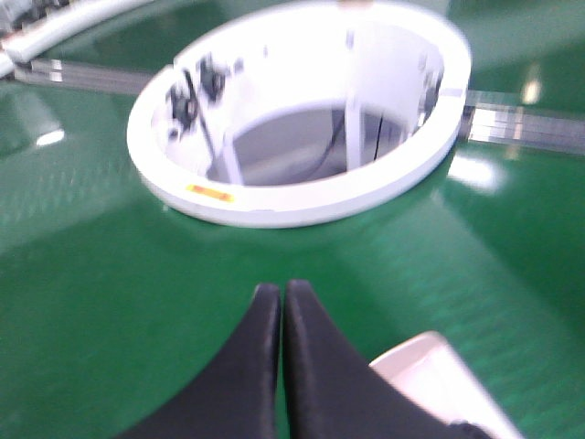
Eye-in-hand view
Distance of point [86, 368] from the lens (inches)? 19.5 inches
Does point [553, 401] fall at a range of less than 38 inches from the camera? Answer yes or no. yes
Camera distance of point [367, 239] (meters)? 0.569 meters
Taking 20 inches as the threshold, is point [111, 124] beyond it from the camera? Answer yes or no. yes
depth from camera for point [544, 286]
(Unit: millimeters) 487 millimeters
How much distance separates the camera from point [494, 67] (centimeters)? 82.0 centimeters
